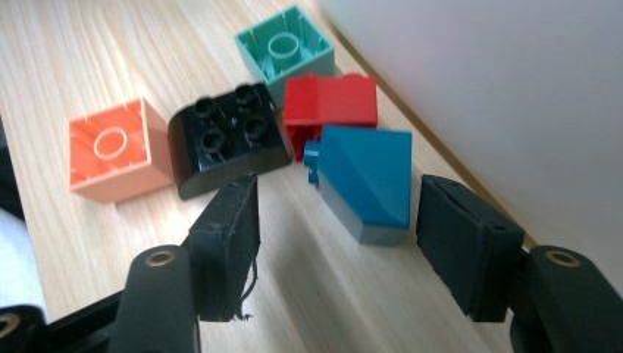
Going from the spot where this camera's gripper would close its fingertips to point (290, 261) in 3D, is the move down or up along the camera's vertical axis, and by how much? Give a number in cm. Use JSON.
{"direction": "down", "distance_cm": 2.5}

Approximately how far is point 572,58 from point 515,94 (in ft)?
0.057

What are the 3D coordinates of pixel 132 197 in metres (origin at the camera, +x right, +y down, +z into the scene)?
(-0.076, 0.009, 0.136)

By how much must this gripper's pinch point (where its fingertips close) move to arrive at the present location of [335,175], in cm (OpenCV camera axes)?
(-0.1, -0.7, -1.1)

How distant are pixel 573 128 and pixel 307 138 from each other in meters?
0.076

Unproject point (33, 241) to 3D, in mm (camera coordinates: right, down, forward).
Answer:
(-116, 27, 133)

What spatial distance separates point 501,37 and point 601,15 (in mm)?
20

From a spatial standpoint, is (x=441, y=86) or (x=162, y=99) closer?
(x=441, y=86)

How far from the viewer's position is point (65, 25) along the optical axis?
183 mm

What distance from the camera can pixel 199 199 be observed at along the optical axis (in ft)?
0.439

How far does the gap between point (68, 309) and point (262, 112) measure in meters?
0.105

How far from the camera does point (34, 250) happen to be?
13.1 cm

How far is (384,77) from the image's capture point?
0.433 feet

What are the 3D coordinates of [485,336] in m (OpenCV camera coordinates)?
(0.058, 0.053, 0.105)

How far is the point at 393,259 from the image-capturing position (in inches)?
4.62

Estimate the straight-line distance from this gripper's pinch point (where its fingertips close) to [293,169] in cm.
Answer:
2.9

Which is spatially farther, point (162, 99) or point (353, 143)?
point (162, 99)

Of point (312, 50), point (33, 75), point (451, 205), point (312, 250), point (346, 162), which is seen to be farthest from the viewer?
point (33, 75)

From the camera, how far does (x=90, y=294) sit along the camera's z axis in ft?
0.401

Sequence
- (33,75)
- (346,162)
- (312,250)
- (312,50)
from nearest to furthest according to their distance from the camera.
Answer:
(346,162), (312,250), (312,50), (33,75)

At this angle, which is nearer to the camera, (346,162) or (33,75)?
(346,162)

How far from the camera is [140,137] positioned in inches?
4.98

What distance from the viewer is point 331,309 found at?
0.113 meters

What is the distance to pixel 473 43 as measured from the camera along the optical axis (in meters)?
0.084

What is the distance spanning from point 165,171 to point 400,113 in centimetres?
10.1

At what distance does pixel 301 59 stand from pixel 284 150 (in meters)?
0.046

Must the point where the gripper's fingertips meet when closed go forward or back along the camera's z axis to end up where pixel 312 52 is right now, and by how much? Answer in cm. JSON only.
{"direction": "forward", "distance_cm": 3.0}
